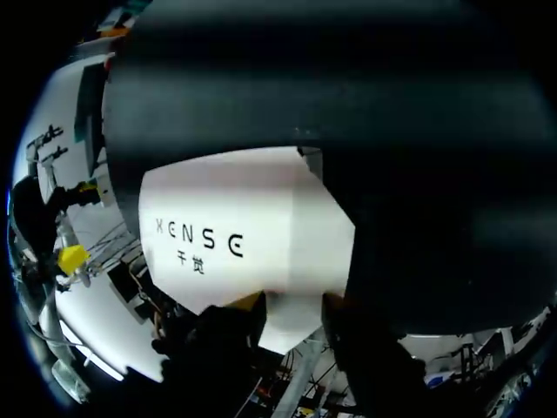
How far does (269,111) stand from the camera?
0.12 metres

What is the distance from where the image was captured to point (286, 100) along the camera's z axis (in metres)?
0.11

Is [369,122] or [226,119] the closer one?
[369,122]

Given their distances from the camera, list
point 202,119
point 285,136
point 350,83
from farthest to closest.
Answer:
point 202,119 → point 285,136 → point 350,83

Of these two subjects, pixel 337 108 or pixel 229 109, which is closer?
pixel 337 108

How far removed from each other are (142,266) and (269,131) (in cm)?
266.9

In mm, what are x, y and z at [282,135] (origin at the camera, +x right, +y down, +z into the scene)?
(-6, -65, 124)

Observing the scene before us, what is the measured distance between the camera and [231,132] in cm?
13.9

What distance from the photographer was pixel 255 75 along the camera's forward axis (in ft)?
0.35

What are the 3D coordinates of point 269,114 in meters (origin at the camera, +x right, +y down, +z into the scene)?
(-0.016, -0.083, 0.120)

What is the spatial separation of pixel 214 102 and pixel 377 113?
0.455 ft

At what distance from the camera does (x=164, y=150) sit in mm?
187

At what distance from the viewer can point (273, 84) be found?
0.351 feet

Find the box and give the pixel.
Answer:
[236, 234]

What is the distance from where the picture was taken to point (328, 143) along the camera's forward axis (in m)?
0.11

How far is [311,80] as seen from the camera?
3.80 inches

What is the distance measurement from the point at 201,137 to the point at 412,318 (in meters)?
0.29

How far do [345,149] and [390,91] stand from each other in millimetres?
54
